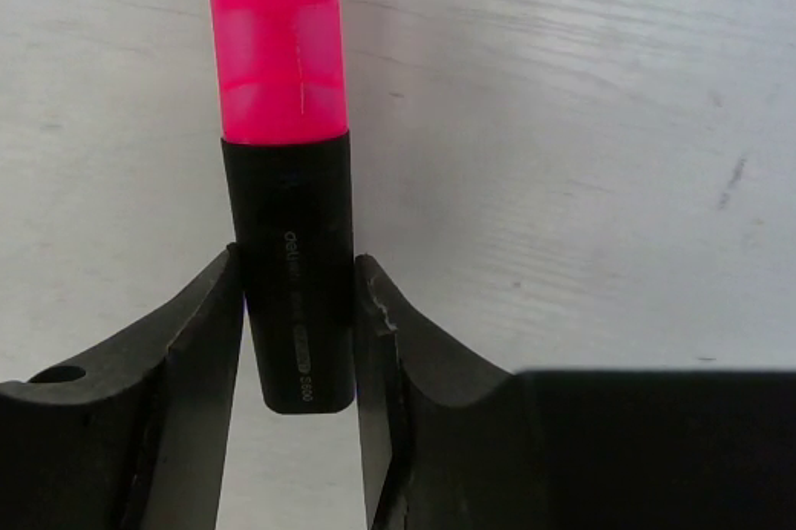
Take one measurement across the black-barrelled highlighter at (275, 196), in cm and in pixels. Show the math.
Actual span ≈ 2.6 cm
Edge pixels: (231, 199), (350, 191)
Span in the image = √((350 − 231)² + (199 − 191)²) = 119 px
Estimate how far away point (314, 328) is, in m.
0.140
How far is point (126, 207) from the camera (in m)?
0.202
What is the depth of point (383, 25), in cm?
17.2
